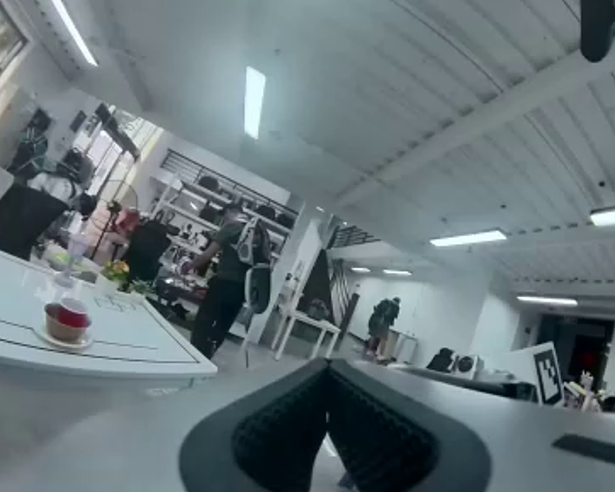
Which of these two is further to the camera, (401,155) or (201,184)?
(201,184)

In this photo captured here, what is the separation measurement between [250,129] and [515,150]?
279.4 centimetres

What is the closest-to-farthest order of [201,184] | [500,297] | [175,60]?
[175,60] → [201,184] → [500,297]

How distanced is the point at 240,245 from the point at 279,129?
153.0 cm

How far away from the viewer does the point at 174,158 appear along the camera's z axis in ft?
15.080

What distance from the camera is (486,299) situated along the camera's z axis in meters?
4.263

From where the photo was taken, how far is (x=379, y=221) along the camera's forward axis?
15.411 feet

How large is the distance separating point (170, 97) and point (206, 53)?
1514mm

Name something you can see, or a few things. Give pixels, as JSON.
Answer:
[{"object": "cup", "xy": [67, 313]}]

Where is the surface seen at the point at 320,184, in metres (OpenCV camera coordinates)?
(0.220, -1.092, 4.427)

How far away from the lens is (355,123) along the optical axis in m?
2.555

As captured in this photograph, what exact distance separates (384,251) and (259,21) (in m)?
4.655

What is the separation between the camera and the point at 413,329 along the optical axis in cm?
518.5

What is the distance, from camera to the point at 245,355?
3.342m

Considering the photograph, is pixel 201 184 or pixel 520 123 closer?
pixel 520 123

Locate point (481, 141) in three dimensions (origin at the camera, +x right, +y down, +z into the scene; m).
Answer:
(1.591, -0.959, 1.964)

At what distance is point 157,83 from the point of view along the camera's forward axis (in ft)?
10.297

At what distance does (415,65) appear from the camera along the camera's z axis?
160.4 centimetres
